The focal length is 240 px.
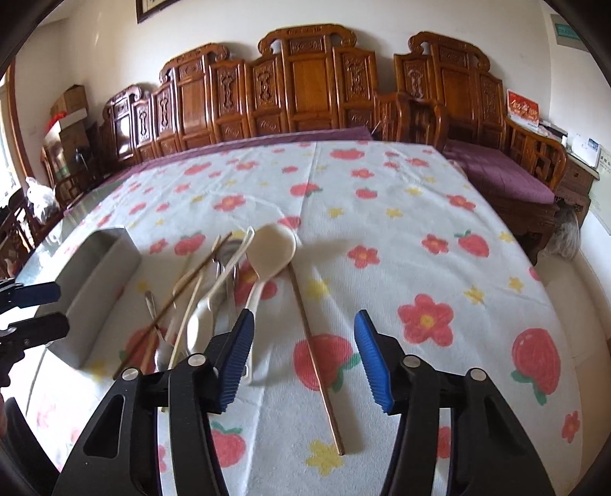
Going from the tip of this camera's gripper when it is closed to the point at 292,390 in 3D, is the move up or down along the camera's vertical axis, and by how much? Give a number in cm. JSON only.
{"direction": "down", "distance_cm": 6.3}

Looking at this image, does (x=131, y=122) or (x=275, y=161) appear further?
(x=131, y=122)

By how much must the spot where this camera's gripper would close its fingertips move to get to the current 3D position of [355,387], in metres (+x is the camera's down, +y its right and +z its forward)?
(0.061, 0.037, 0.024)

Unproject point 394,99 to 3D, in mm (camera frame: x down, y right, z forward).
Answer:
(-506, 289, 589)

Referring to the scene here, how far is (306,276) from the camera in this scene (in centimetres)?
24.0

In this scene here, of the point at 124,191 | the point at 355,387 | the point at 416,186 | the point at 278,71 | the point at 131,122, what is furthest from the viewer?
the point at 131,122

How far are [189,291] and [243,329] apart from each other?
0.553 ft

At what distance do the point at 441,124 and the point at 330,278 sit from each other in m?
0.650

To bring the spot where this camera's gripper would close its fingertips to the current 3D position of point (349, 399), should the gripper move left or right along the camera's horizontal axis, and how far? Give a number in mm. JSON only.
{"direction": "right", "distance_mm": 32}

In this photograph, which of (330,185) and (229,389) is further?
(330,185)

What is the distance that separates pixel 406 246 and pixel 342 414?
0.640 ft

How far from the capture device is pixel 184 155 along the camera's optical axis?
1.146m

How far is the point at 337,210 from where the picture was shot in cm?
32.2

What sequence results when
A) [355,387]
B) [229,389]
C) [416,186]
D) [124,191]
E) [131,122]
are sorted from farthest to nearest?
[131,122] > [124,191] > [416,186] > [355,387] > [229,389]

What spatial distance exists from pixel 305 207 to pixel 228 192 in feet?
0.541

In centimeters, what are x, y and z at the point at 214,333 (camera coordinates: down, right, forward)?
(6.6, -7.8, 18.6)

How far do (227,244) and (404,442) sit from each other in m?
0.263

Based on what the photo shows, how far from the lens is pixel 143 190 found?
1.707ft

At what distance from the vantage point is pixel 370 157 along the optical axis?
473 millimetres

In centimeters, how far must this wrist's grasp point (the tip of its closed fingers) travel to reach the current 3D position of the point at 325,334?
6.9

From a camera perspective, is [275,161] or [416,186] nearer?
[416,186]

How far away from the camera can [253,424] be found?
0.137 m

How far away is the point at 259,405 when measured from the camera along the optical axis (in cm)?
14.9

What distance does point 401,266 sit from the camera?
0.236 metres

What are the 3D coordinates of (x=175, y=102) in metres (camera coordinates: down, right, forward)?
(-0.984, -0.818, 1.087)

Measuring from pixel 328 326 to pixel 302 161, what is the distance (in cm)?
39.3

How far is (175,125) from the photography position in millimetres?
1165
